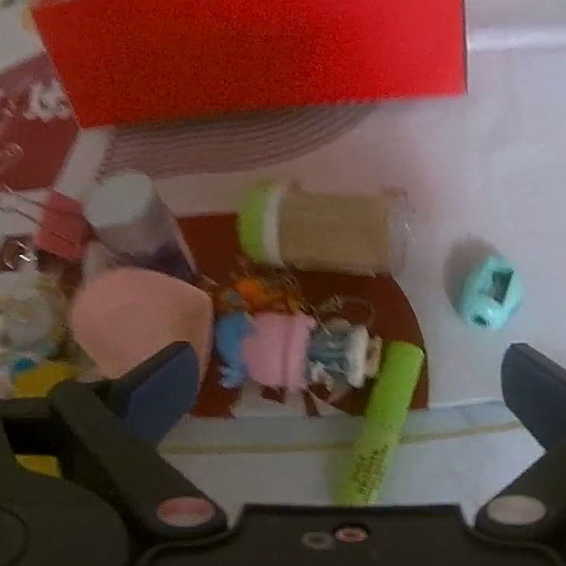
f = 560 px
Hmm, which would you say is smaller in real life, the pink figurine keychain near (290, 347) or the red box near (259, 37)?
The pink figurine keychain

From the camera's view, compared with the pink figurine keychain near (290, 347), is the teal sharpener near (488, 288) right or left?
Right

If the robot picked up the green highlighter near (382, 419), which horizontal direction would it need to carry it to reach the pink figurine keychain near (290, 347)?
Left

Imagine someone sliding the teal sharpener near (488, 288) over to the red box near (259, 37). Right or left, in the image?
Left

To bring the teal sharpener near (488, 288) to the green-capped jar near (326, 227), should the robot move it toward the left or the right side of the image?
Left

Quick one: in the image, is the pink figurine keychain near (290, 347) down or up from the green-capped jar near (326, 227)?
Down

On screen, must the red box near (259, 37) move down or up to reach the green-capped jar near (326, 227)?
Down

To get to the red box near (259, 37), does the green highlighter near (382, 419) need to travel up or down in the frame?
Up

